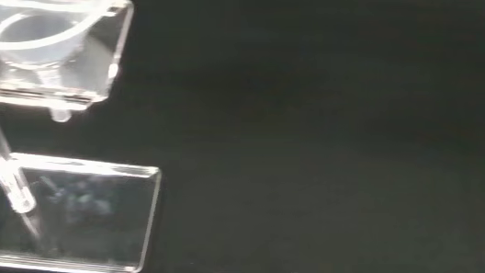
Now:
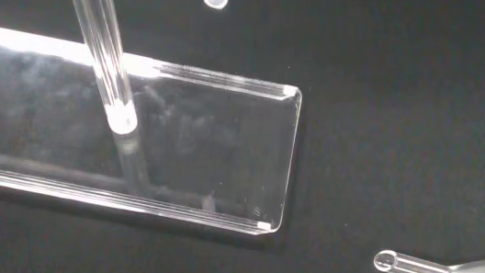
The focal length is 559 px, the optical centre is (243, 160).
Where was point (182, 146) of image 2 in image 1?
[69, 217]
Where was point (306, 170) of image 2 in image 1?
[162, 226]
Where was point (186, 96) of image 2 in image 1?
[74, 180]
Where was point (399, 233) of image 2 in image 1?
[229, 264]
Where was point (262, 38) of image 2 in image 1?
[132, 133]
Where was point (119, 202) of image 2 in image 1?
[21, 263]
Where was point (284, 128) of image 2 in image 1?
[147, 197]
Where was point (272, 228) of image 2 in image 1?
[134, 270]
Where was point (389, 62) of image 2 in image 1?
[227, 143]
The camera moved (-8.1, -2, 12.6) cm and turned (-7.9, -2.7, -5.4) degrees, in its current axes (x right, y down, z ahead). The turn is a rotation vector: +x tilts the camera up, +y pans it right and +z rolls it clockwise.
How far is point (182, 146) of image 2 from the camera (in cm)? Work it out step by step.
In image 1: (69, 217)
Lens distortion: small
Without the rotation = (69, 217) rotated by (7.9, 2.7, 5.4) degrees = (97, 124)
Disparity in x = 97 - 182 = -85 px
Pixels from centre = 97 - 243 = -146 px
Depth = (focal length * move right - pixels from centre * move ahead) / disparity = (559 * (-8.1) - (-146) * 12.6) / (-85) = (-4527.9 - (-1839.6)) / (-85) = -2688.3 / (-85) = 31.6 cm
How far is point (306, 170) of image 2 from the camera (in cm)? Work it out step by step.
In image 1: (162, 226)
Lens distortion: small
Without the rotation = (162, 226) rotated by (7.9, 2.7, 5.4) degrees = (187, 142)
Disparity in x = 187 - 306 = -119 px
Pixels from centre = 187 - 243 = -56 px
Depth = (focal length * move right - pixels from centre * move ahead) / disparity = (559 * (-8.1) - (-56) * 12.6) / (-119) = (-4527.9 - (-705.6)) / (-119) = -3822.3 / (-119) = 32.1 cm
